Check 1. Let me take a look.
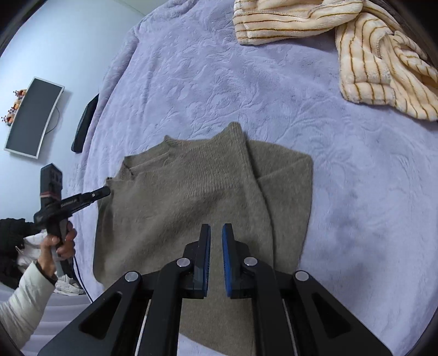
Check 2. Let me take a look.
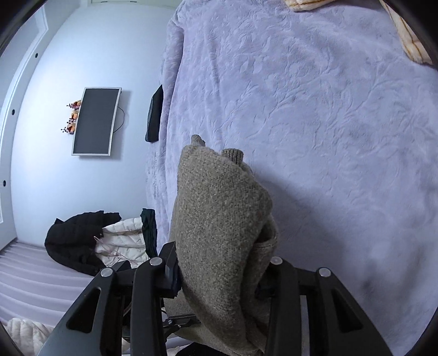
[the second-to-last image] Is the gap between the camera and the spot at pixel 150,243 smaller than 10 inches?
yes
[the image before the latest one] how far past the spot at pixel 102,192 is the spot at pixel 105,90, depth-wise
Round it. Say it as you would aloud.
nine inches
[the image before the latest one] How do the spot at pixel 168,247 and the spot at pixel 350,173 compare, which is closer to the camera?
the spot at pixel 350,173
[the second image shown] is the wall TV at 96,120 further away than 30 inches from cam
yes
